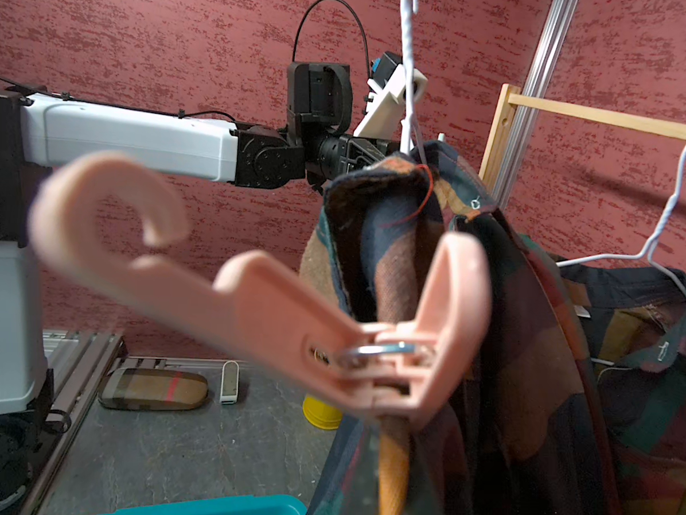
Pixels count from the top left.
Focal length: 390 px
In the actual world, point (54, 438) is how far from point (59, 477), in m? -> 0.055
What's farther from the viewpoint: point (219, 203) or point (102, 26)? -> point (219, 203)
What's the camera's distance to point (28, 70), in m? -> 0.625
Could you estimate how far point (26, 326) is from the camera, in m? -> 0.457
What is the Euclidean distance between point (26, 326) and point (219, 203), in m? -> 0.353
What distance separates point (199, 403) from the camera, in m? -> 0.700
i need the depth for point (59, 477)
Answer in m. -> 0.580
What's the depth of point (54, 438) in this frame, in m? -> 0.610
